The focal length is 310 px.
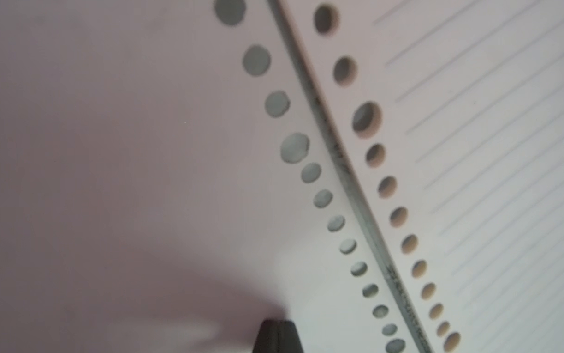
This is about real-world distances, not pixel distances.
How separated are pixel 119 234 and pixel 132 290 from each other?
0.049ft

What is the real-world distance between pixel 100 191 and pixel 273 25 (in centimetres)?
4.7

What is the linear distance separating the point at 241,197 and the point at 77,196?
33mm

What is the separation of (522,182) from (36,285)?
0.13 metres

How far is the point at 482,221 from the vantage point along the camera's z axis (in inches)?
3.84

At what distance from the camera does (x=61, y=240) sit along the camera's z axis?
67 mm

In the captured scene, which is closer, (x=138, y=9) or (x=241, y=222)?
(x=138, y=9)

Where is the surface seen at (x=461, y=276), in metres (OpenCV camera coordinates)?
(0.061, 0.031, 0.107)

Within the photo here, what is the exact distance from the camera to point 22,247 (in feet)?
0.22

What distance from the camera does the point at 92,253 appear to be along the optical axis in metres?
0.07

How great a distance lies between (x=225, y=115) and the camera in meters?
0.06

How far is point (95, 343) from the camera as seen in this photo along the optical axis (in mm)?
81

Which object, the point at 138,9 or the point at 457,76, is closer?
the point at 138,9

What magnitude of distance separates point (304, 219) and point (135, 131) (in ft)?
0.14

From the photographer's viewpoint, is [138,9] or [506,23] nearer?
[138,9]

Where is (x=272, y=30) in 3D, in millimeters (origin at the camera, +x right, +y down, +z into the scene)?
(-2, -27, 60)

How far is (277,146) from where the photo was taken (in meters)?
0.07

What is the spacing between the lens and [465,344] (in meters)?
0.13

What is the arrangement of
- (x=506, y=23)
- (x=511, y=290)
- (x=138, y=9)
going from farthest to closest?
(x=511, y=290)
(x=506, y=23)
(x=138, y=9)

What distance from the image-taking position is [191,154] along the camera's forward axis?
6.6 cm

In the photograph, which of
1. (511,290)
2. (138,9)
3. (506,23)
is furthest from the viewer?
(511,290)

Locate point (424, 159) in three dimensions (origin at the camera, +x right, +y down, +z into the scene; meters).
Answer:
(0.037, -0.004, 0.080)

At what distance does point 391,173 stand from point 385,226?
1.6 cm
